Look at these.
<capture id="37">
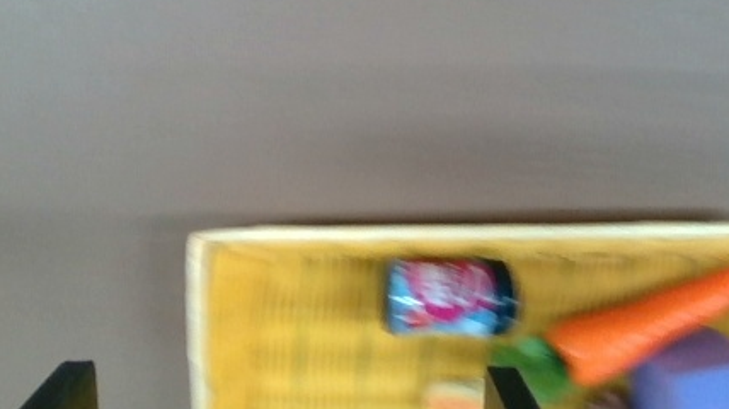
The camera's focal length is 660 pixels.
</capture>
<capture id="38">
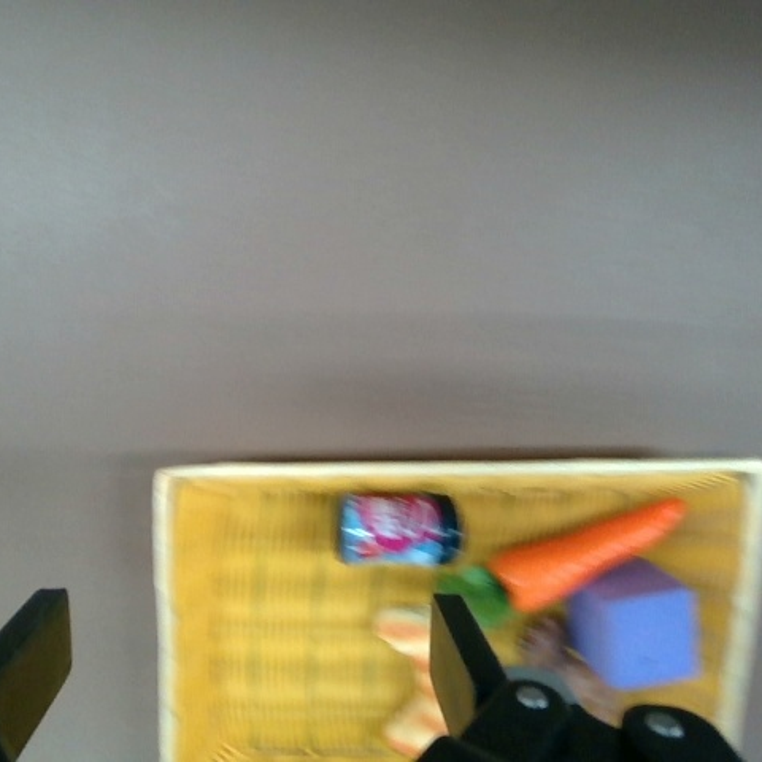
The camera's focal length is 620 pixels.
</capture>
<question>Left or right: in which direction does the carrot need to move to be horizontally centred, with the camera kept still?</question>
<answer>Left</answer>
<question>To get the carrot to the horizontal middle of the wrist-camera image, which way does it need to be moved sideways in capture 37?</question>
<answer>Left</answer>
